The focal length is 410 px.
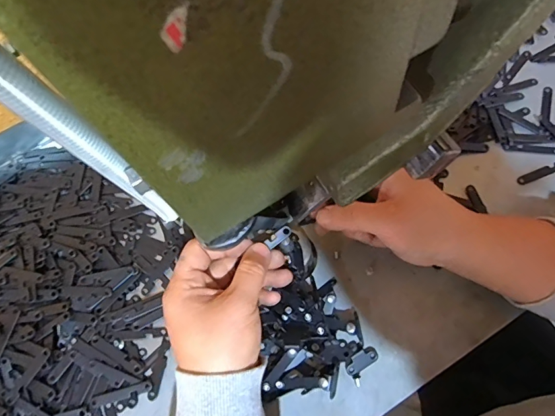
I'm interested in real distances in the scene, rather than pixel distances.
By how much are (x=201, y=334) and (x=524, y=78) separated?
1.322 ft

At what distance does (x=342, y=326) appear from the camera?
0.336 m

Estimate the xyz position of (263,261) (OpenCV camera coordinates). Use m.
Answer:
(-0.010, 0.040, 0.303)

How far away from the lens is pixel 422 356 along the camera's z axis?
0.334 m

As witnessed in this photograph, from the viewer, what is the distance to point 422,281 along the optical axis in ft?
1.171

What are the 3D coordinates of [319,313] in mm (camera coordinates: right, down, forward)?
(36, 90, 343)

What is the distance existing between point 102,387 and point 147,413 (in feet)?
0.145

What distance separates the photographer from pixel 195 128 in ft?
0.296

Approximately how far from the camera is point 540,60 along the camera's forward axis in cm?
41.7

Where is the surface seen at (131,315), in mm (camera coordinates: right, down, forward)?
(-129, 95, 366)

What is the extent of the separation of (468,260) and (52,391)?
350 millimetres

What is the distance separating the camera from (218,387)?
0.256 meters

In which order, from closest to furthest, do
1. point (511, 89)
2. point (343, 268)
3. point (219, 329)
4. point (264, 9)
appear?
point (264, 9) → point (219, 329) → point (343, 268) → point (511, 89)

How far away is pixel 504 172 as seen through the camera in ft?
1.256

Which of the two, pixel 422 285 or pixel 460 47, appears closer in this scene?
pixel 460 47

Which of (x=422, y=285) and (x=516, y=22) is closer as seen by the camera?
(x=516, y=22)

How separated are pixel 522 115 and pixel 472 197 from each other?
10.5 centimetres

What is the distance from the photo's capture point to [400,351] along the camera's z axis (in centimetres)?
33.8

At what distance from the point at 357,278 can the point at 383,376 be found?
0.272ft

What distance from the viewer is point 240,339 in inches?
10.38

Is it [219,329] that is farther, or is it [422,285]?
[422,285]

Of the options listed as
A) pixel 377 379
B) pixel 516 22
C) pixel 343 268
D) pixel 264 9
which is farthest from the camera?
pixel 343 268

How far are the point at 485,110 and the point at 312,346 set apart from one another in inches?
11.11
